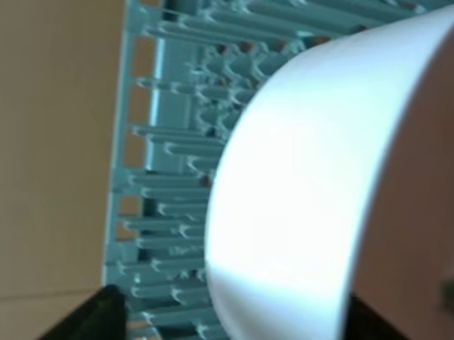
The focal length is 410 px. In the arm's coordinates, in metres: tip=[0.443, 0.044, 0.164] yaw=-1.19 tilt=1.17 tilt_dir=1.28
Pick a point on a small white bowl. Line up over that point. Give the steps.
Small white bowl: pixel (363, 202)
Going straight down, the gripper lands at: (250, 303)
Error right in the image ≈ 0.031 m
Error up in the image ≈ 0.023 m
Image right, in the arm's axes = (cos(yaw), sin(yaw)) = (cos(-1.19), sin(-1.19)) = (0.372, -0.928)
Image up, in the arm's axes = (-sin(yaw), cos(yaw)) = (0.928, 0.372)
Move = error right · image right + error up · image up = 0.031 · (0.372, -0.928) + 0.023 · (0.928, 0.372) = (0.033, -0.020) m
Target = tip + move = (0.443, 0.044) + (0.033, -0.020) = (0.476, 0.024) m
Distance to move = √(0.033² + (-0.020)²) = 0.039 m
Already lined up (within 0.02 m)? 0.039 ≥ 0.02, so no
